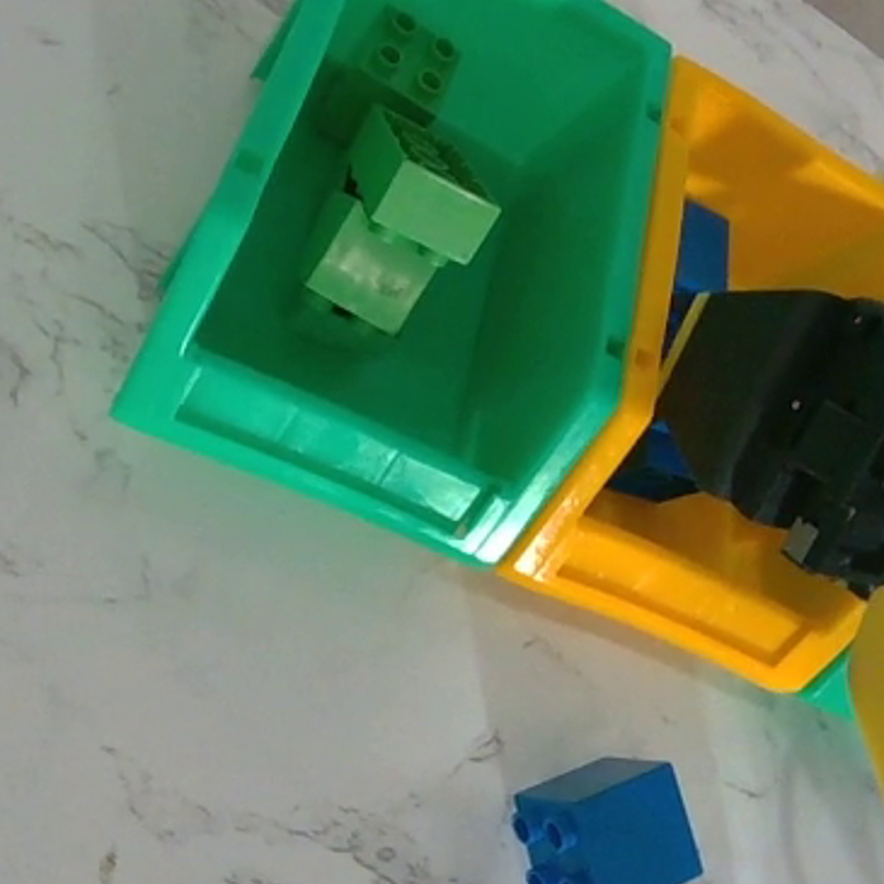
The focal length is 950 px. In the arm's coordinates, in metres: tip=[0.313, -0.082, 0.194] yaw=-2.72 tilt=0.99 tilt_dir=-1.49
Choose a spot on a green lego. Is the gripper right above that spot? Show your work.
Green lego: at (415, 187)
Spot straight below the gripper: (57, 685)
Offset right in the picture ≈ 0.063 m
Offset up in the picture ≈ 0.125 m
Picture right, in the arm's axes = (cos(yaw), sin(yaw)) = (cos(-2.72), sin(-2.72)) = (-0.912, -0.409)
Picture up, in the arm's axes = (-sin(yaw), cos(yaw)) = (0.409, -0.912)
Move = offset right * picture right + offset up * picture up = 0.063 * (-0.912, -0.409) + 0.125 * (0.409, -0.912) = (-0.006, -0.140) m
Target = tip + move = (0.313, -0.082) + (-0.006, -0.140) = (0.307, -0.222) m
Length of the move = sqrt((-0.006)^2 + (-0.140)^2) = 0.140 m
Lined up (within 0.02 m)? 0.140 >= 0.02, so no
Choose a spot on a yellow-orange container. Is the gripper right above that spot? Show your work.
Yellow-orange container: at (686, 570)
Spot straight below the gripper: (57, 685)
Offset right in the picture ≈ 0.173 m
Offset up in the picture ≈ 0.037 m
Picture right, in the arm's axes = (cos(yaw), sin(yaw)) = (cos(-2.72), sin(-2.72)) = (-0.912, -0.409)
Picture up, in the arm's axes = (-sin(yaw), cos(yaw)) = (0.409, -0.912)
Move = offset right * picture right + offset up * picture up = 0.173 * (-0.912, -0.409) + 0.037 * (0.409, -0.912) = (-0.143, -0.105) m
Target = tip + move = (0.313, -0.082) + (-0.143, -0.105) = (0.170, -0.187) m
Length of the move = sqrt((-0.143)^2 + (-0.105)^2) = 0.177 m
Lined up (within 0.02 m)? 0.177 >= 0.02, so no
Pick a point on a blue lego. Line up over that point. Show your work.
Blue lego: at (604, 829)
Spot straight below the gripper: (57, 685)
Offset right in the picture ≈ 0.150 m
Offset up in the picture ≈ -0.035 m
Picture right, in the arm's axes = (cos(yaw), sin(yaw)) = (cos(-2.72), sin(-2.72)) = (-0.912, -0.409)
Picture up, in the arm's axes = (-sin(yaw), cos(yaw)) = (0.409, -0.912)
Move = offset right * picture right + offset up * picture up = 0.150 * (-0.912, -0.409) + (-0.035) * (0.409, -0.912) = (-0.151, -0.029) m
Target = tip + move = (0.313, -0.082) + (-0.151, -0.029) = (0.162, -0.111) m
Length of the move = sqrt((-0.151)^2 + (-0.029)^2) = 0.154 m
Lined up already (within 0.02 m)? 0.154 >= 0.02, so no
